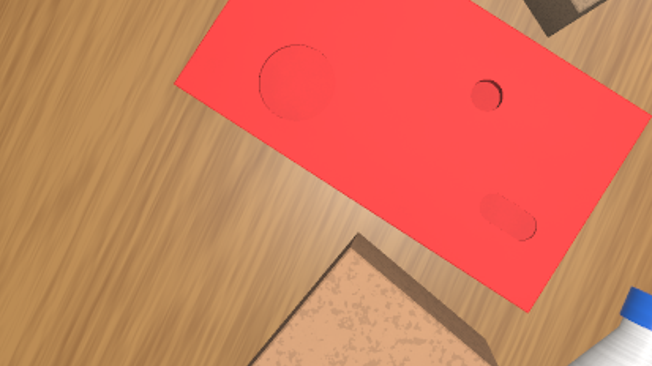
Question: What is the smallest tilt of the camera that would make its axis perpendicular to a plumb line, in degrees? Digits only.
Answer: 86

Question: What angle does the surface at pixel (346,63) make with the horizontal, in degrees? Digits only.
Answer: 0

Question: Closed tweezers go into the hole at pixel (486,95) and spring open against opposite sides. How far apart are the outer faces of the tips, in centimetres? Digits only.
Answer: 1.4

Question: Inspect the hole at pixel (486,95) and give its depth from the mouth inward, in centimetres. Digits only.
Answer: 1.5

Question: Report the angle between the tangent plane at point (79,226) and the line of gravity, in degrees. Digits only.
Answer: 90

